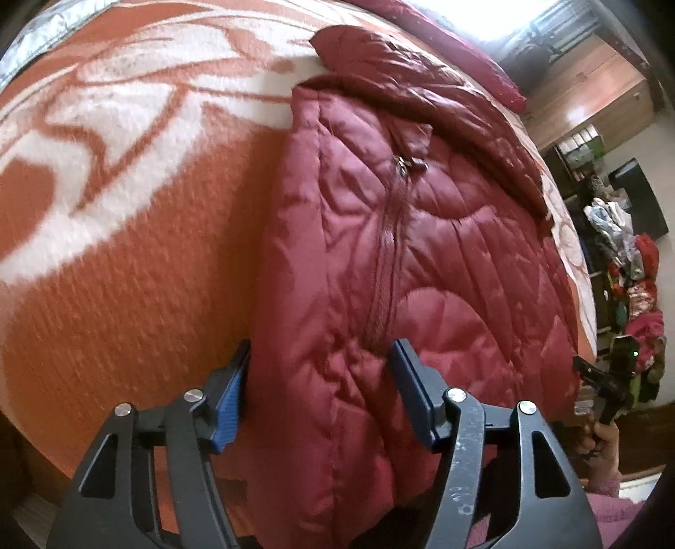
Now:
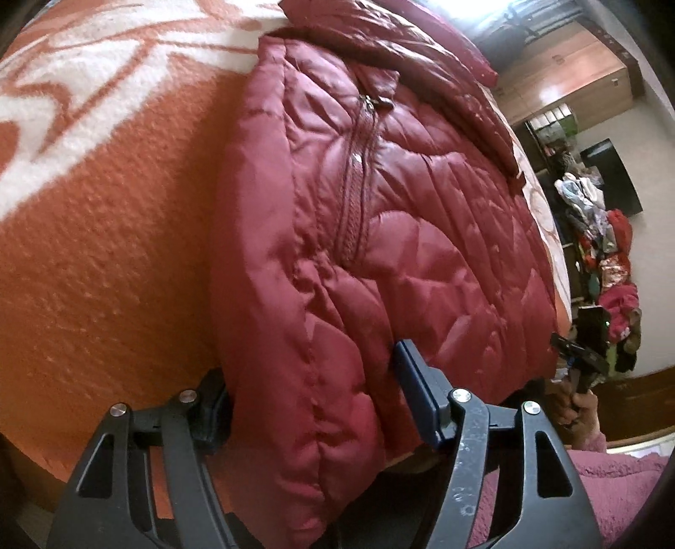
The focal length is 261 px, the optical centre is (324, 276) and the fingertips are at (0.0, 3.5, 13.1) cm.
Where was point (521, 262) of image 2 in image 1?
[545, 312]
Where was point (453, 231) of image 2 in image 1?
[477, 299]
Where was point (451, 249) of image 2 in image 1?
[473, 318]
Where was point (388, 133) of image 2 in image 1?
[420, 201]
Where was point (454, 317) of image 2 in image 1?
[469, 383]
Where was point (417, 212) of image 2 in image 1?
[443, 285]
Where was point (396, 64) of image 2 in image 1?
[429, 115]
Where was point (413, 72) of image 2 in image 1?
[445, 122]
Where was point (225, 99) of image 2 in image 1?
[261, 162]
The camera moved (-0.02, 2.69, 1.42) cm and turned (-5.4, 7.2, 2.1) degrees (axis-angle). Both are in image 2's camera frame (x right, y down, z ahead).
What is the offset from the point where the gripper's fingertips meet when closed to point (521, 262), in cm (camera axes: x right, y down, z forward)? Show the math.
In image 1: (545, 312)
Lens distortion: too large to triangulate
Depth by eye ≈ 23.2 cm
Right of the camera ≈ 22.2 cm
Down from the camera ≈ -1.7 cm
From the fingertips = (right, down, depth) - fingertips = (22.2, -1.7, 23.2) - (0.0, 3.5, 13.1) = (22.2, -5.2, 10.1) cm
Between the fingers? no
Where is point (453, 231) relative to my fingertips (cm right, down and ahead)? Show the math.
In image 1: (477, 299)
Lens distortion: too large to triangulate
Depth by eye ≈ 15.7 cm
Right of the camera ≈ 8.6 cm
Down from the camera ≈ -3.0 cm
From the fingertips = (right, down, depth) - fingertips = (8.6, -3.0, 15.7) - (0.0, 3.5, 13.1) = (8.6, -6.5, 2.6) cm
Between the fingers? no
